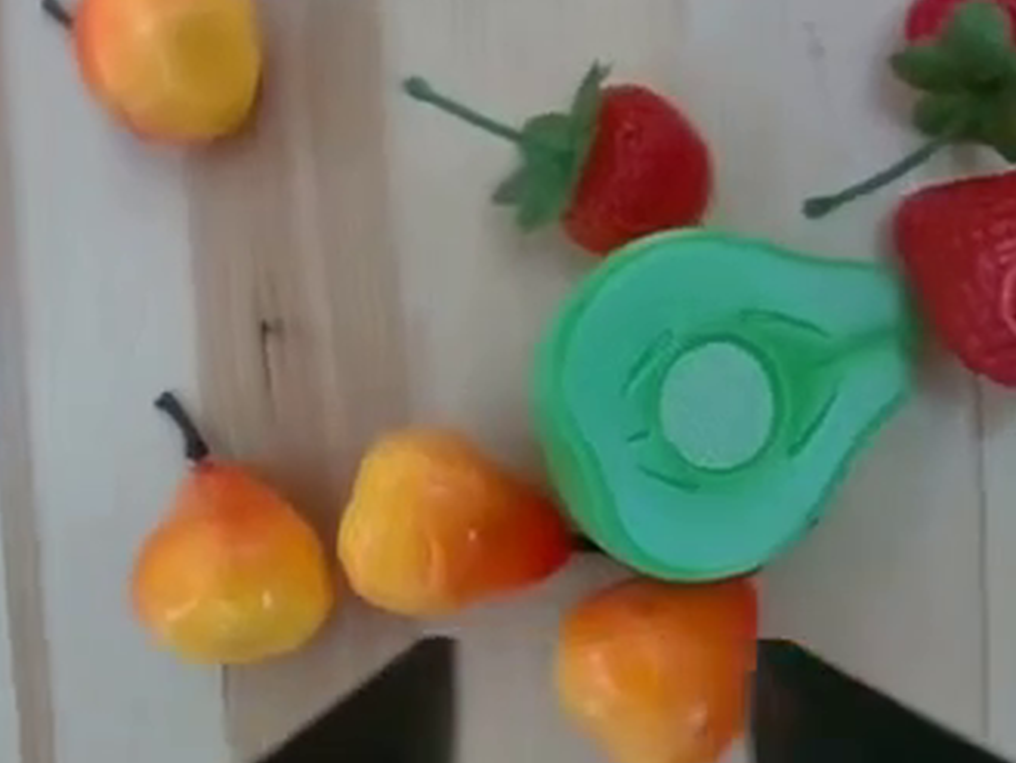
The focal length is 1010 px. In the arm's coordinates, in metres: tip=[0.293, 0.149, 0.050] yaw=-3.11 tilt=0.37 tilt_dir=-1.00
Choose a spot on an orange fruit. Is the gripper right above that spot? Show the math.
Orange fruit: pixel (656, 668)
Spot straight below the gripper: (636, 622)
Error right in the picture ≈ 0.004 m
Error up in the picture ≈ -0.006 m
Picture right, in the arm's axes = (cos(yaw), sin(yaw)) = (cos(-3.11), sin(-3.11)) = (-1.000, -0.032)
Picture up, in the arm's axes = (-sin(yaw), cos(yaw)) = (0.032, -1.000)
Move = error right × picture right + error up × picture up = 0.004 × (-1.000, -0.032) + (-0.006) × (0.032, -1.000) = (-0.004, 0.006) m
Target = tip + move = (0.293, 0.149) + (-0.004, 0.006) = (0.289, 0.155) m
Distance to move = √((-0.004)² + 0.006²) = 0.007 m
Lined up (within 0.02 m)? 0.007 < 0.02, so yes
